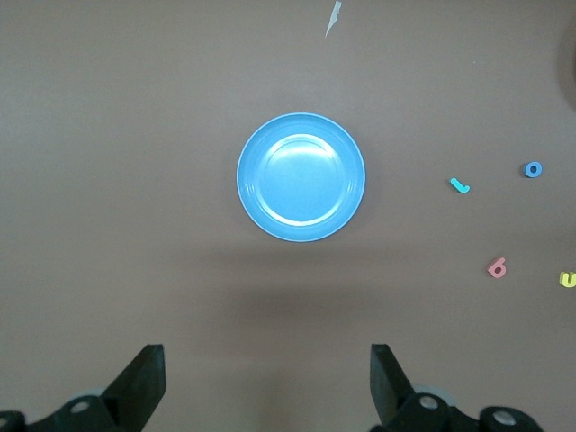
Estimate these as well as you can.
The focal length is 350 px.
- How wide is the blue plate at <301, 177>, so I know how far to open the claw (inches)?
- 7.8 in or so.
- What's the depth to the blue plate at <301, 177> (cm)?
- I'd estimate 55.3 cm.
